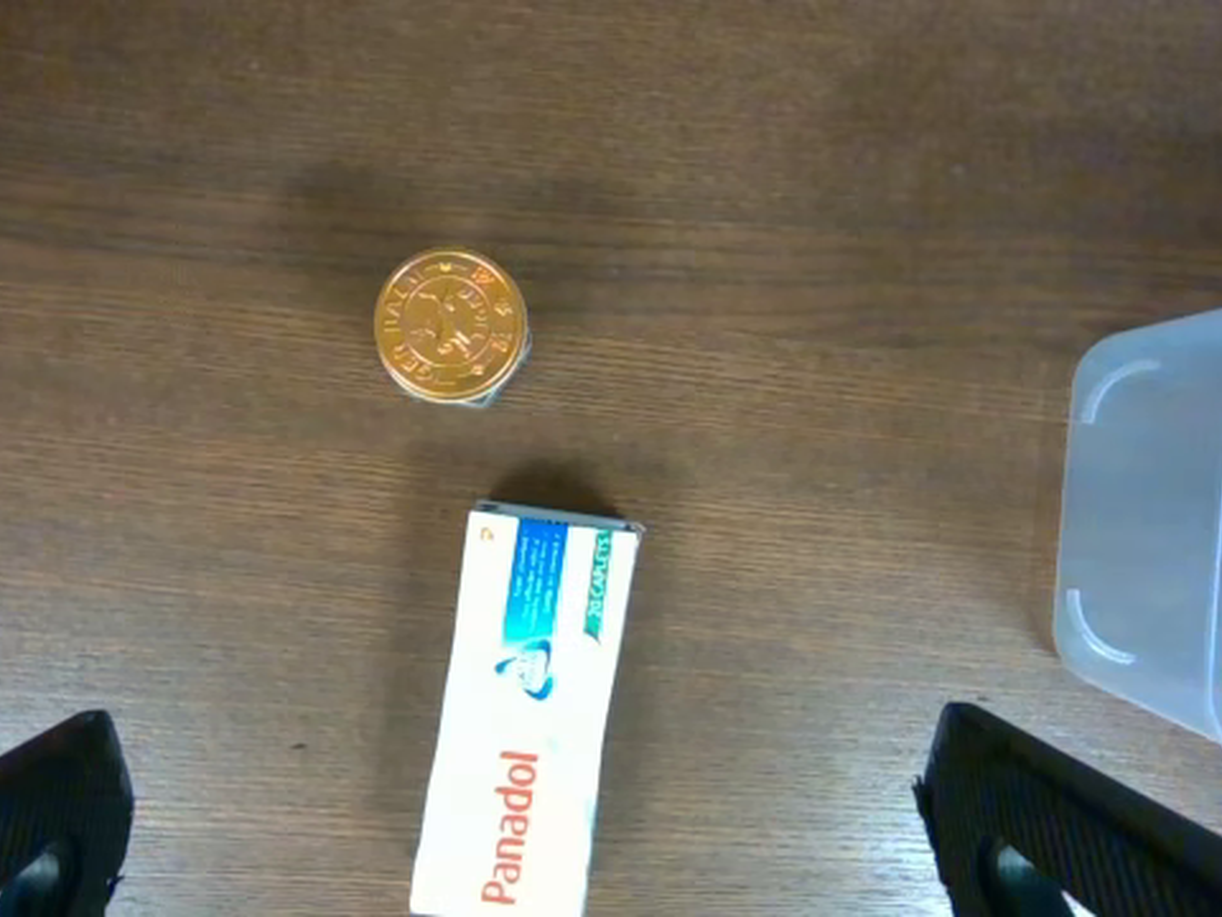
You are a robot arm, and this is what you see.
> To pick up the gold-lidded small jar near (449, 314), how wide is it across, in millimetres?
40 mm.
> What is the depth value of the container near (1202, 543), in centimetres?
19.6 cm.
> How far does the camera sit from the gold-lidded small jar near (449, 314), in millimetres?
213 mm.
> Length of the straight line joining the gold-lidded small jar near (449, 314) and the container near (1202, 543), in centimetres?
19.2 cm.
